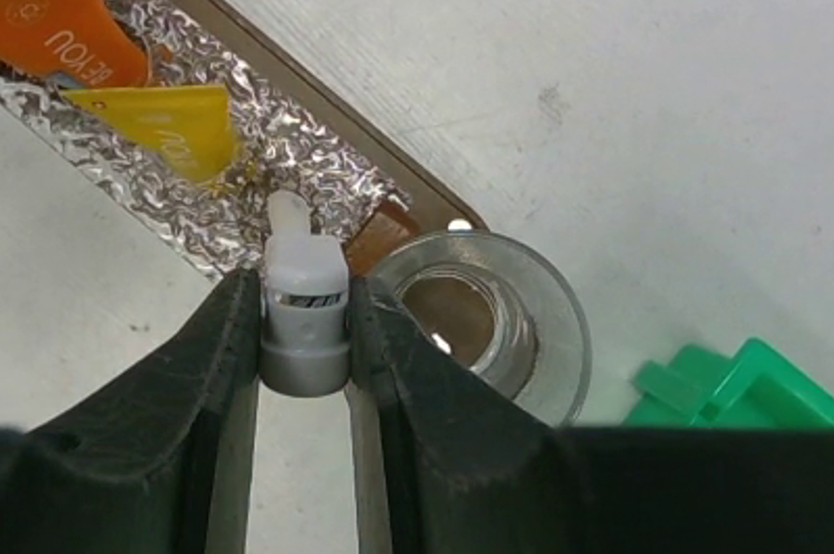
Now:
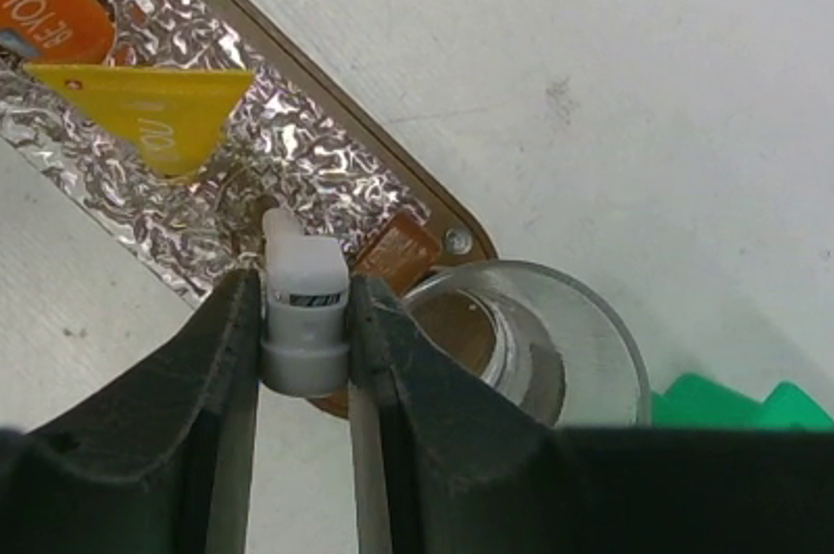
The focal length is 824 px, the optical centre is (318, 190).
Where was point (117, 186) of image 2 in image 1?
[156, 192]
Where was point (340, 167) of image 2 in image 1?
[334, 166]
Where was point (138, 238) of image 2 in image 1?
[174, 234]
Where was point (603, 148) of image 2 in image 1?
[594, 144]
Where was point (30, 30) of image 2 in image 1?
[77, 70]
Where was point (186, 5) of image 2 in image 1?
[204, 43]
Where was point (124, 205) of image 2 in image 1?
[161, 207]
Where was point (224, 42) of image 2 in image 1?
[235, 71]
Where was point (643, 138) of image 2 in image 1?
[630, 132]
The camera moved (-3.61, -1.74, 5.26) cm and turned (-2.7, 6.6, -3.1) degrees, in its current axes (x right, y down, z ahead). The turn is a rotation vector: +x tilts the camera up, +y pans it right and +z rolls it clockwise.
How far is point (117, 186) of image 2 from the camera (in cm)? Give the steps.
In image 1: (156, 192)
Lens distortion: small
Corrected for the turn = (156, 192) rotated by (2.7, -6.6, 3.1) degrees = (56, 141)
Parallax in x = 56 - 117 = -61 px
Pixels from centre = 56 - 318 = -262 px
Depth = (focal length * move right - pixels from centre * move ahead) / parallax = (824 * (-3.61) - (-262) * 5.26) / (-61) = (-2974.64 - (-1378.12)) / (-61) = -1596.52 / (-61) = 26.2 cm
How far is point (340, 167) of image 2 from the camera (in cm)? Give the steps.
In image 1: (334, 166)
Lens distortion: small
Corrected for the turn = (334, 166) rotated by (2.7, -6.6, 3.1) degrees = (241, 125)
Parallax in x = 241 - 340 = -99 px
Pixels from centre = 241 - 318 = -77 px
Depth = (focal length * move right - pixels from centre * move ahead) / parallax = (824 * (-3.61) - (-77) * 5.26) / (-99) = (-2974.64 - (-405.02)) / (-99) = -2569.62 / (-99) = 26.0 cm
